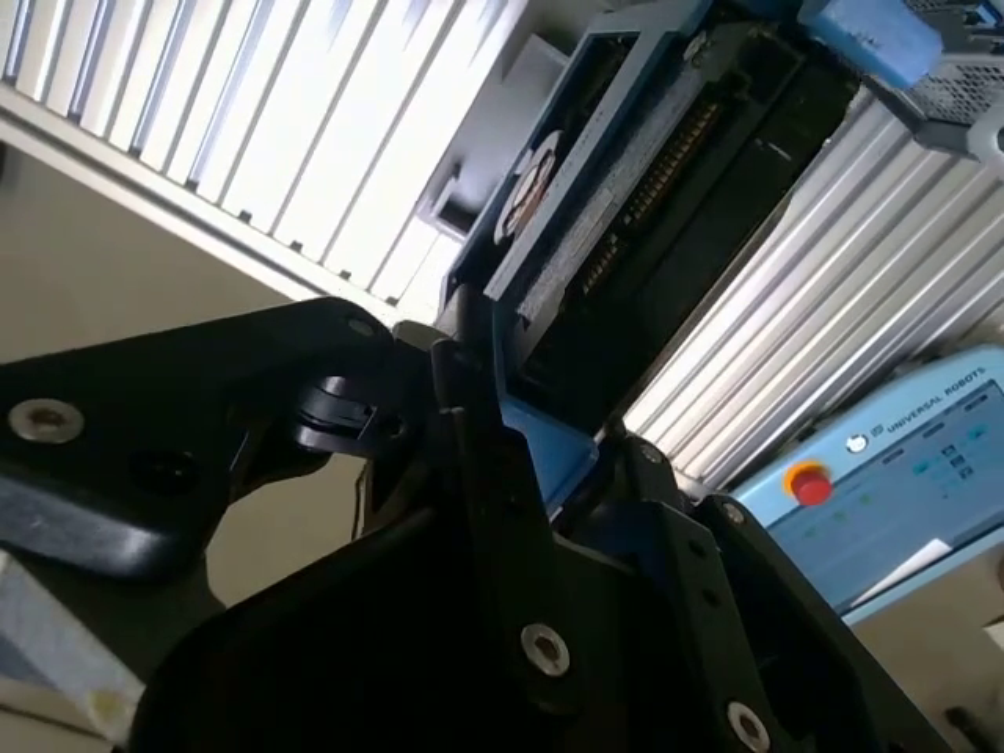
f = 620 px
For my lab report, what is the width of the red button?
3.0cm
